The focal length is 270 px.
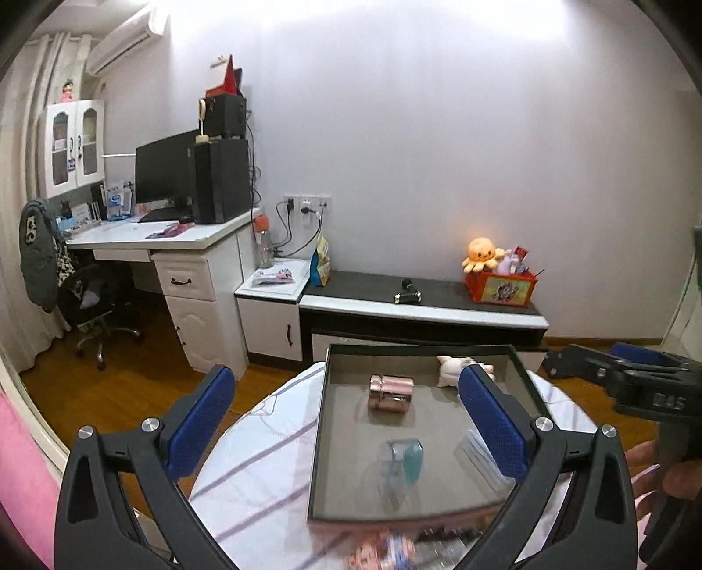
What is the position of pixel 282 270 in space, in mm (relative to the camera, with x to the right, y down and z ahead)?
(-303, -89, 1296)

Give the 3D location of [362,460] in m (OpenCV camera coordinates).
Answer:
(0.020, 0.193, 0.260)

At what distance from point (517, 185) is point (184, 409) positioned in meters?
1.505

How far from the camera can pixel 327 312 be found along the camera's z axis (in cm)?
113.3

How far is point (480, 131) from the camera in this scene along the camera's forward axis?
1.019 metres

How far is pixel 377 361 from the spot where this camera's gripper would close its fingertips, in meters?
0.251

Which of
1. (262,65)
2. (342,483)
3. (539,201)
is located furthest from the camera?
(539,201)

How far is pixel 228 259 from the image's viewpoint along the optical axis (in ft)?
3.534

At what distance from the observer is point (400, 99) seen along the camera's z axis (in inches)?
39.92

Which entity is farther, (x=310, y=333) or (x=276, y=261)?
(x=276, y=261)

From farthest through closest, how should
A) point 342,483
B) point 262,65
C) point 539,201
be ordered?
point 539,201, point 262,65, point 342,483

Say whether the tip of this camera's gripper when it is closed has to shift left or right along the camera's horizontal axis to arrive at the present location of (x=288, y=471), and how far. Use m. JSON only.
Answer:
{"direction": "left", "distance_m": 0.061}

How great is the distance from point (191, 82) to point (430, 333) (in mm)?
1883

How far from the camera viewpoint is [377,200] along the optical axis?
1260 millimetres

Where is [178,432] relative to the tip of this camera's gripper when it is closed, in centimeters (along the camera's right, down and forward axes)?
(-5.0, 0.8, -6.9)

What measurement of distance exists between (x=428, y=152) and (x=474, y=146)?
24.1 cm

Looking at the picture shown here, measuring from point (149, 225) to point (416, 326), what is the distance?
1436 mm

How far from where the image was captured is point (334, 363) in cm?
36.7

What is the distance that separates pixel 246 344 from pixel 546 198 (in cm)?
177.5

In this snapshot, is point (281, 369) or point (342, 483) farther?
point (281, 369)

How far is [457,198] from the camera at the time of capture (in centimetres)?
119.5

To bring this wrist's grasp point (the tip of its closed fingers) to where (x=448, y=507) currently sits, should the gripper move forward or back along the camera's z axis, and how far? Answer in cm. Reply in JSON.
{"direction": "forward", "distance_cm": 6.8}

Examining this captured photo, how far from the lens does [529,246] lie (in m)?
1.231

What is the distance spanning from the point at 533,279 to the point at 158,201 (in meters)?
2.048

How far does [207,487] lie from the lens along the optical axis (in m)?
0.208

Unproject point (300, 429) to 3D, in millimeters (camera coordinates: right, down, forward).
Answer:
(-54, 173, 298)
